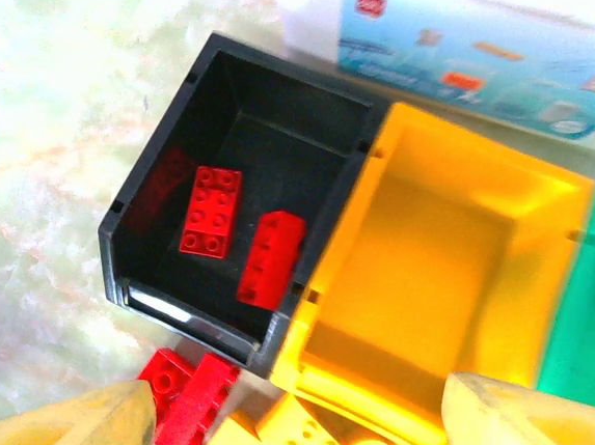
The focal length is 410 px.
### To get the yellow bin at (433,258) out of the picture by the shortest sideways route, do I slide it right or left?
right

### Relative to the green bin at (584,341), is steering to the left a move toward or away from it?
away from

